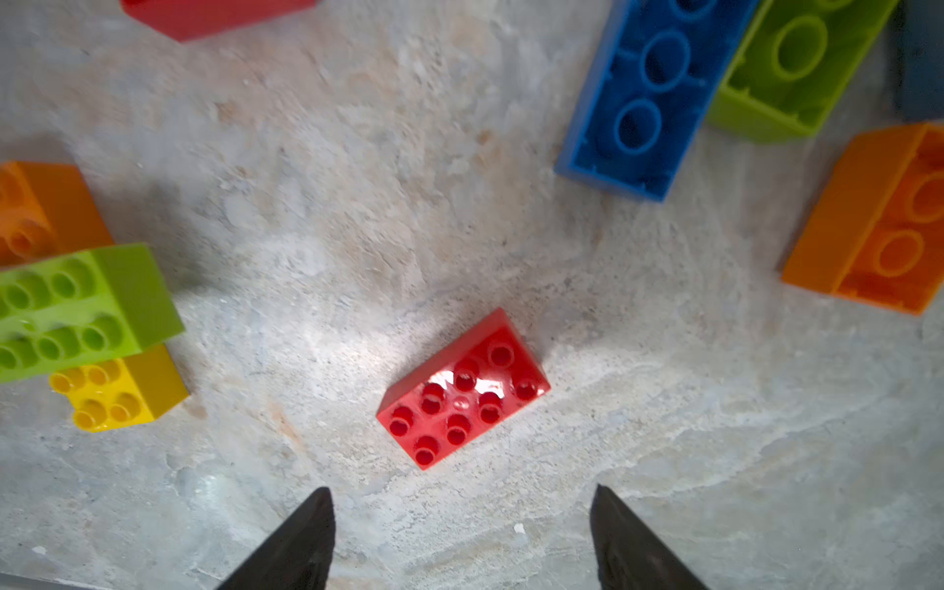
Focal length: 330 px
The fingertips would draw even with the blue brick at (666, 50) after a forward move of 5.3cm.
Before approaching the blue brick at (666, 50), the arm must first move 5.8cm right and 10.8cm up.
The sideways correction needed to align the end effector with the lime-green studded plastic brick at (86, 306) is 11.8cm left.
Relative to the camera, the lime-green studded plastic brick at (86, 306) sits at a depth of 10.4cm.
